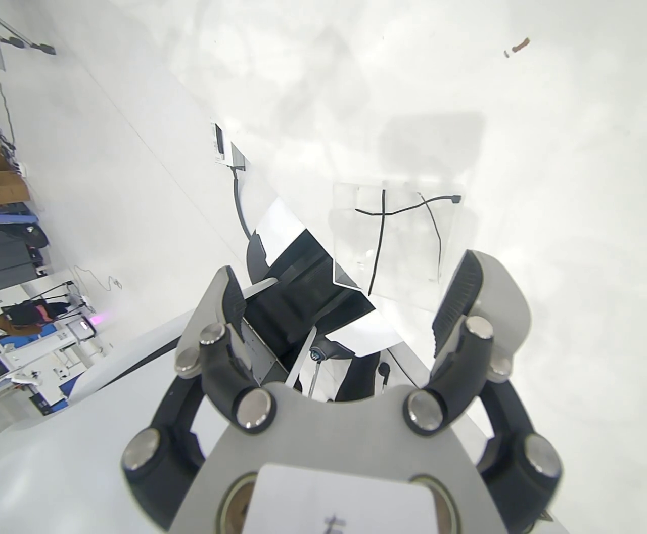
For this image, determine the depth of pixel [303, 85]. A rough figure will do.
Answer:
8 inches.
For this image, determine the depth of pixel [477, 207]. A rough figure will do.
Answer:
7 inches.
For this image, determine the depth of pixel [519, 96]. A rough figure will do.
Answer:
6 inches.
For this image, determine the depth of pixel [349, 356]. A rough figure will do.
Answer:
32 inches.
For this image, determine the depth of pixel [321, 186]. A rough figure will do.
Answer:
9 inches.
